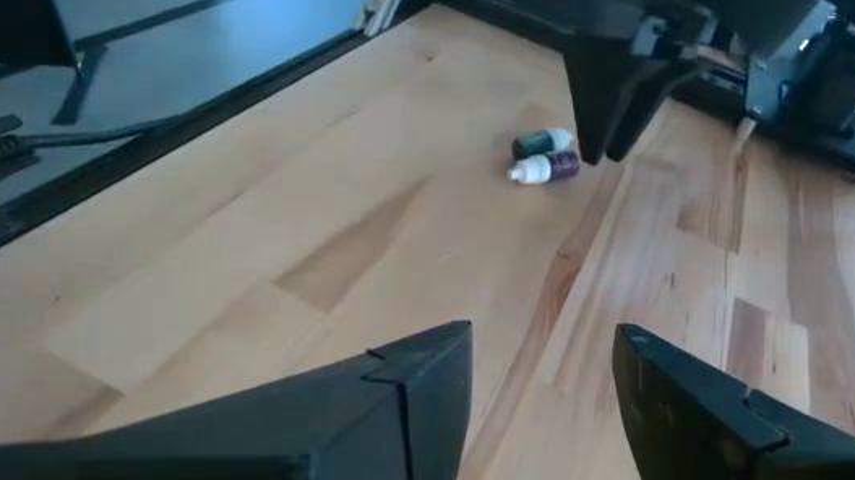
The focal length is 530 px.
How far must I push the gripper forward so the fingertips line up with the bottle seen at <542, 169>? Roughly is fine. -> about 23 centimetres
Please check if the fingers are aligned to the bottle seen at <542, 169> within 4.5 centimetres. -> yes
